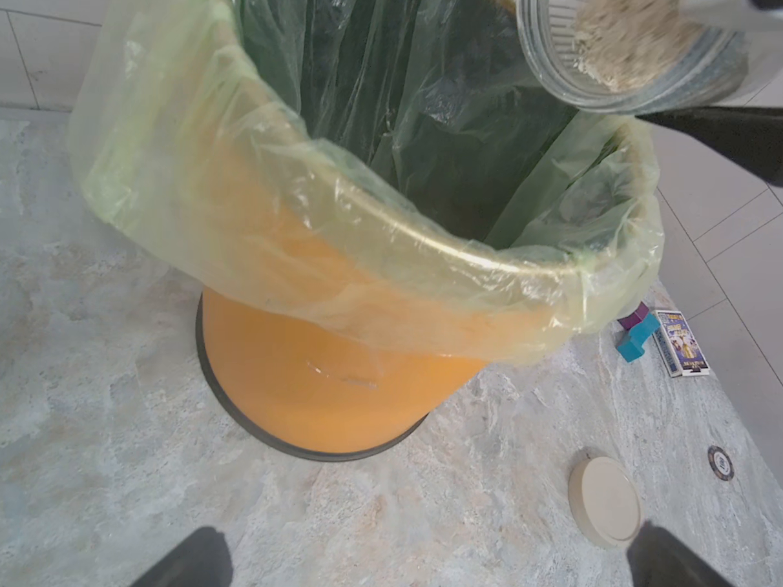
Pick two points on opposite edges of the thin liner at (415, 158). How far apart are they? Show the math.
True size ≈ 24.7 cm
Edge pixels: (107, 19), (658, 268)
Apparent size = √((658 - 107)² + (268 - 19)²) = 605 px
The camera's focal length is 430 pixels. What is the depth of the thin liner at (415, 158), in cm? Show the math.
Distance = focal length × true size / apparent size = 430 × 24.7 / 605 = 17.6 cm
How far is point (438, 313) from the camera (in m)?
0.17
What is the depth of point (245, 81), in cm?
14.1
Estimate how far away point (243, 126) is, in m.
0.14
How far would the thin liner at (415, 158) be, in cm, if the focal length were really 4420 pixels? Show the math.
Distance = focal length × true size / apparent size = 4420 × 24.7 / 605 = 180.5 cm
